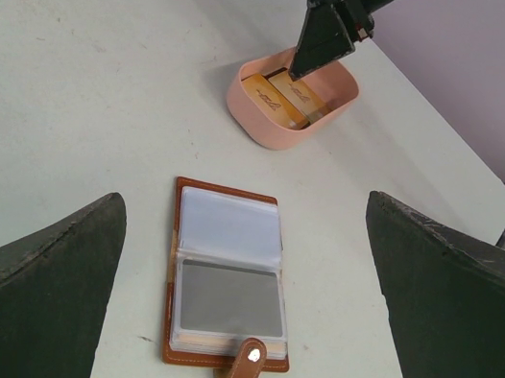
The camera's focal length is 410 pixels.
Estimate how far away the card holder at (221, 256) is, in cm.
35.5
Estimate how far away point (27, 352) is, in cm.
8.4
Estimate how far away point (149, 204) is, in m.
0.352
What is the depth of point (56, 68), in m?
0.389
